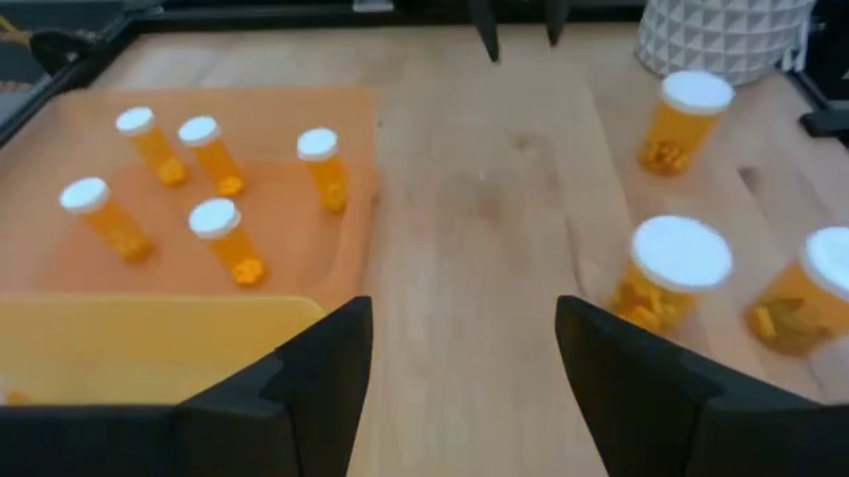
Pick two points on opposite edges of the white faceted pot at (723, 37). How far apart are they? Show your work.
Actual size ~ 15.4 cm
Edge pixels: (637, 43), (805, 43)
Apparent size = 805 - 637 = 168 px
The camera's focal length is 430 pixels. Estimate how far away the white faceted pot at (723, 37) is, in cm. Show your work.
Depth = focal length * actual size / apparent size = 430 * 15.4 / 168 = 39.4 cm
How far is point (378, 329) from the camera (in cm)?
26.5
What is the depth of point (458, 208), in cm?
32.4
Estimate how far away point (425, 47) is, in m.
0.477
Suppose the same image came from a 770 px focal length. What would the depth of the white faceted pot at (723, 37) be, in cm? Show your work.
Depth = focal length * actual size / apparent size = 770 * 15.4 / 168 = 70.6 cm
